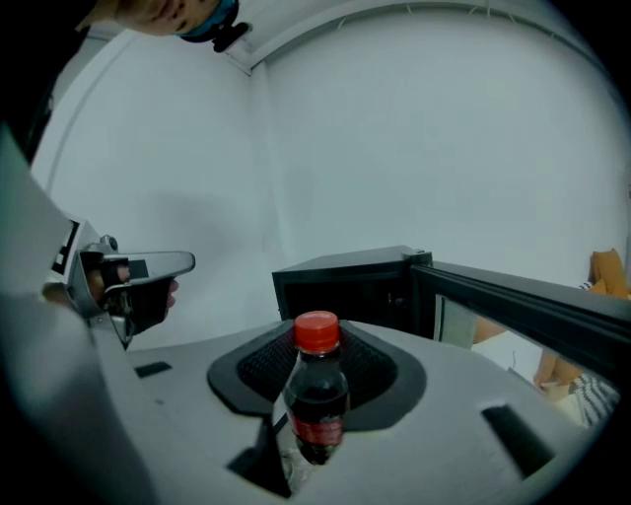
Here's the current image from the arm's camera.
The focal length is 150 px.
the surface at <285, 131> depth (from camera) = 26.8 in
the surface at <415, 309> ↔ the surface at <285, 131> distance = 37.4 in
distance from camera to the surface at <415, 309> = 9.1 in
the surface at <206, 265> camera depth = 19.7 in
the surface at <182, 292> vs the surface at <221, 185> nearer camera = The surface at <182, 292>
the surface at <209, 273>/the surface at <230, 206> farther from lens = The surface at <230, 206>
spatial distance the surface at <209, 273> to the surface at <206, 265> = 1.3 in
